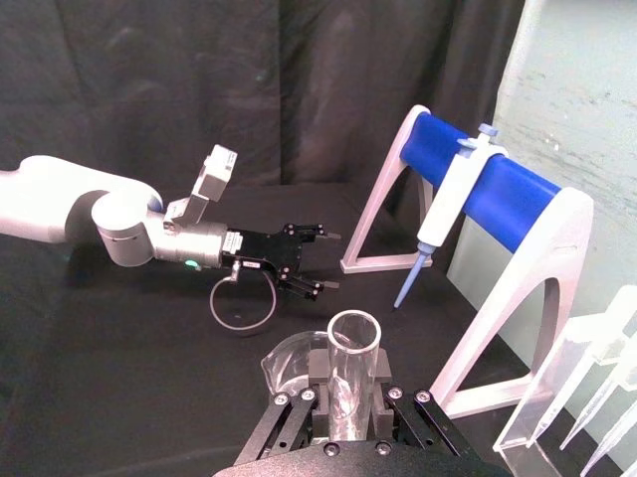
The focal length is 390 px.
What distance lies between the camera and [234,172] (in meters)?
0.876

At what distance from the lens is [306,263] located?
2.191 ft

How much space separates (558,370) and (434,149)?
282mm

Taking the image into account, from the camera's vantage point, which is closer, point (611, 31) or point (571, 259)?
point (571, 259)

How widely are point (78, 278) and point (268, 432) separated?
0.573 m

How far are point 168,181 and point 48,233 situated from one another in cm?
42.5

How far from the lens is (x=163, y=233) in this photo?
46.0cm

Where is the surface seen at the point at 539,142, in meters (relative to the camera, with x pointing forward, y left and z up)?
(0.791, -0.452, 0.197)

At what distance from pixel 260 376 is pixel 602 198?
0.651 m

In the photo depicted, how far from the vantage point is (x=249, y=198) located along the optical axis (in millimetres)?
854

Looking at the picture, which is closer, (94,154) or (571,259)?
(571,259)

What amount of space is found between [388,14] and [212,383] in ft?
2.415

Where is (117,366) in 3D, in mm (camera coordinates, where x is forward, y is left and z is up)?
(460, 236, -151)

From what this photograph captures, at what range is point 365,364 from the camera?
0.134m

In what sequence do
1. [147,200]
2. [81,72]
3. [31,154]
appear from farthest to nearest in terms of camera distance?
1. [31,154]
2. [81,72]
3. [147,200]

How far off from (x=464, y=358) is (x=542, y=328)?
10.0cm

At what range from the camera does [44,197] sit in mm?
444

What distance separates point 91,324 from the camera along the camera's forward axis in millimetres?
511

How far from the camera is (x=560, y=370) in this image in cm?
33.5

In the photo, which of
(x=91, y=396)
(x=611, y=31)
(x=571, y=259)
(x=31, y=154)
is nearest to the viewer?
(x=571, y=259)

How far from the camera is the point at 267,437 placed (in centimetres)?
12.3

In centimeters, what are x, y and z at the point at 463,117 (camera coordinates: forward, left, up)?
(88.6, -33.0, 27.6)

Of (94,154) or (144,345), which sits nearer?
(144,345)
